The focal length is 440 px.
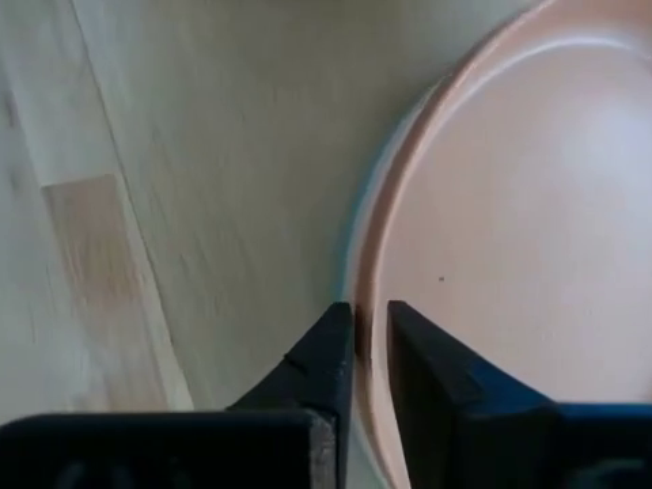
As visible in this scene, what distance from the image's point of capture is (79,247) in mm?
248

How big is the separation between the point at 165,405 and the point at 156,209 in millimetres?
119

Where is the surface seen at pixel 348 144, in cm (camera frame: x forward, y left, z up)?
(30.1, -1.5, 6.8)

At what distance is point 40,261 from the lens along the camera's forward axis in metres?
0.242

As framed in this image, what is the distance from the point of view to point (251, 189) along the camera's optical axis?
0.918 ft

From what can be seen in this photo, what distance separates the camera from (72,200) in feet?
0.806

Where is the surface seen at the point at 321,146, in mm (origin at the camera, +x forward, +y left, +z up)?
(294, 3, 65)

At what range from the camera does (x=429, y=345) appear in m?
0.080

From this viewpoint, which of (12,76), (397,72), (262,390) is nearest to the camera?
(262,390)

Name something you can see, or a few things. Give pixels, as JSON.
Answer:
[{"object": "peach plate", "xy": [539, 245]}]

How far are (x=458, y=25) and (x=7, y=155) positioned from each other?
12.03 inches

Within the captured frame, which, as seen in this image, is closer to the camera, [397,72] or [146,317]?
[146,317]

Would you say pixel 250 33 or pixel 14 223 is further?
pixel 250 33

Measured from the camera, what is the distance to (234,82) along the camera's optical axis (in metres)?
0.273

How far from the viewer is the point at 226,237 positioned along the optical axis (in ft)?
0.906

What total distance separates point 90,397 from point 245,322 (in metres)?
0.097

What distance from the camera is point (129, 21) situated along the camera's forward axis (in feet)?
0.822

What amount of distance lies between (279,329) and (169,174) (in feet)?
0.390
